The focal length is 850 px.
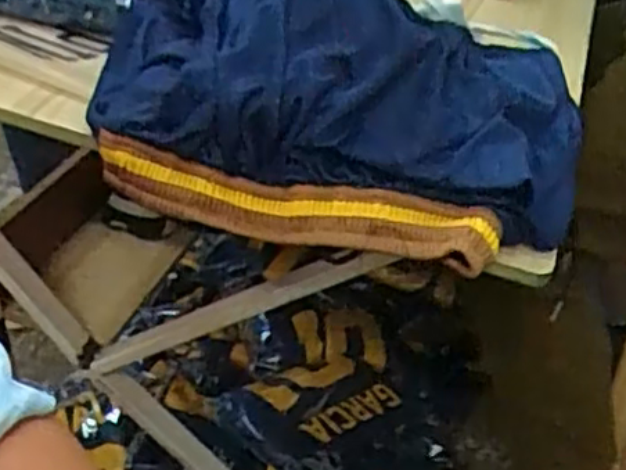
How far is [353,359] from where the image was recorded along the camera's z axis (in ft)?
4.074

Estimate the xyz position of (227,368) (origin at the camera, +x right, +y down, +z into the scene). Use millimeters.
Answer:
(-126, 198, 1269)

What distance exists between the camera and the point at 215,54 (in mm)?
607

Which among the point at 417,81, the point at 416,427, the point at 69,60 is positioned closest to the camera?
the point at 417,81

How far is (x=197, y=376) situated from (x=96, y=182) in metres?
0.327

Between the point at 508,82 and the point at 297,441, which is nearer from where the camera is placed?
the point at 508,82

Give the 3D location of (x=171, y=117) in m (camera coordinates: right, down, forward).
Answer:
(-0.093, -0.077, 0.562)

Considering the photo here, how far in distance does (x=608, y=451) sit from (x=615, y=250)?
1.180ft

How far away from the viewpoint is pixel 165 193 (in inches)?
23.40

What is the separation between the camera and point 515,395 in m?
1.251

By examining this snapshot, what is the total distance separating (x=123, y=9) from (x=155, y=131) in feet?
0.732

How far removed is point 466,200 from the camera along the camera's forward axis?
0.589 meters

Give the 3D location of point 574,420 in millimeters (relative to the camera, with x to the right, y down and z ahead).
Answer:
(377, 268, 1207)

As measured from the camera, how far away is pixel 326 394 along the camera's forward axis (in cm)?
114.2

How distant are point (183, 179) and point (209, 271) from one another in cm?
84.2

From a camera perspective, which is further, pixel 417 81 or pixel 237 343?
pixel 237 343

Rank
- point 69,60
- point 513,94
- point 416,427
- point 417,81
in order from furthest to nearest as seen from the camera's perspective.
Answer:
1. point 416,427
2. point 69,60
3. point 513,94
4. point 417,81

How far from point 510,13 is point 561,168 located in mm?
415

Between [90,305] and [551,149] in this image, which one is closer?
[551,149]

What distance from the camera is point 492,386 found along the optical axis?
1.276 m

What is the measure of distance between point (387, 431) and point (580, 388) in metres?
0.296

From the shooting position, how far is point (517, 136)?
1.921 feet

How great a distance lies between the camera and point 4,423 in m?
0.320
